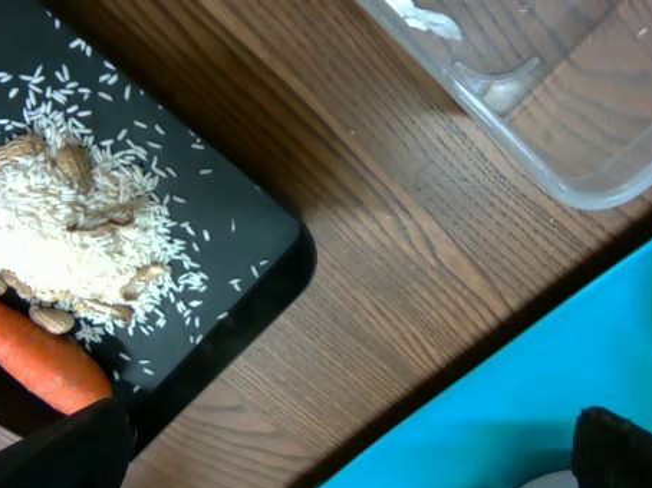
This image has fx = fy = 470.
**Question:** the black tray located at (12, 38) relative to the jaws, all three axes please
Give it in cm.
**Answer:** 14.7 cm left, 7.0 cm up and 14.9 cm forward

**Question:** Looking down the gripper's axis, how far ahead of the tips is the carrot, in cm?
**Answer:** Roughly 12.1 cm

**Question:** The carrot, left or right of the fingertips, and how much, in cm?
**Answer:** 16.3 cm left

